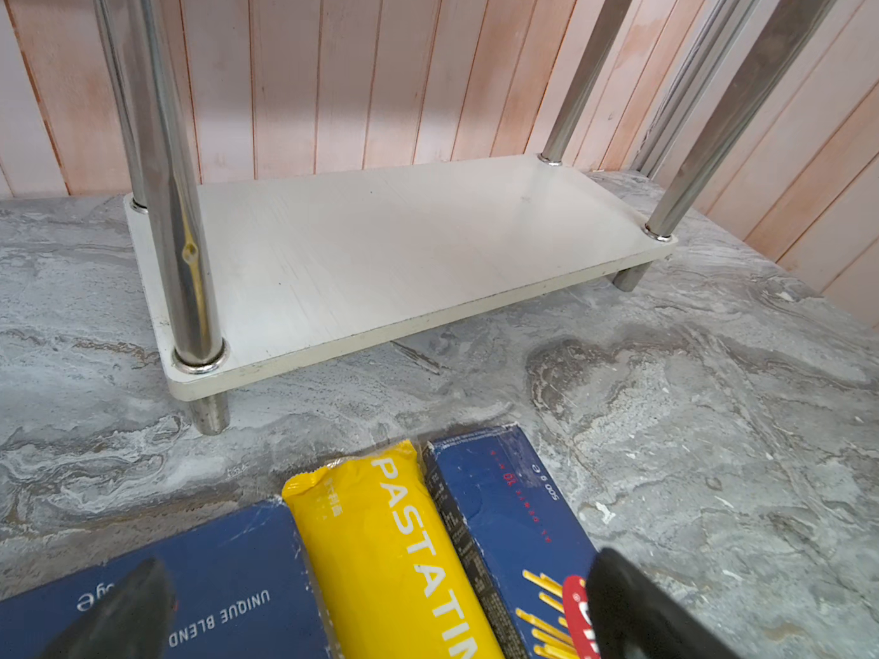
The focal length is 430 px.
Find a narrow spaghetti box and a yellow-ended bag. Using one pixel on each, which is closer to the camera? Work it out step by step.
Narrow spaghetti box: pixel (515, 530), depth ≈ 23.4 cm
Yellow-ended bag: pixel (417, 642), depth ≈ 20.0 cm
Compare the depths: 20.0 < 23.4
Answer: yellow-ended bag
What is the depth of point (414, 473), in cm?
26.8
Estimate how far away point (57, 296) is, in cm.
34.5
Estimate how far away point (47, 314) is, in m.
0.33
